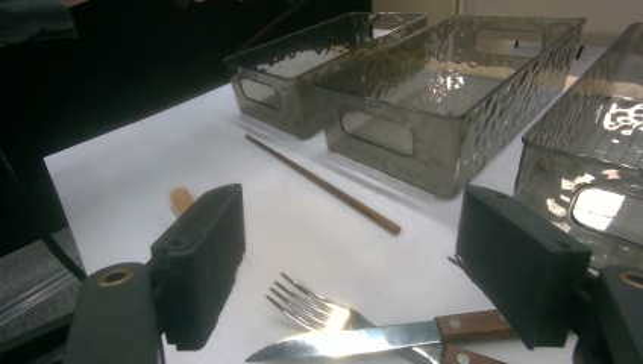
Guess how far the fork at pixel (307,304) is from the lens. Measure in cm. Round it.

22

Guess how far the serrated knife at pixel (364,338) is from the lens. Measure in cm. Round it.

19

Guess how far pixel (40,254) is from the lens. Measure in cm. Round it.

138

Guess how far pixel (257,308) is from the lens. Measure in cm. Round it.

22

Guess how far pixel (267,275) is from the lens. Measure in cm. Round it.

24

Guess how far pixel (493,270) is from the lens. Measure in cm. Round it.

8

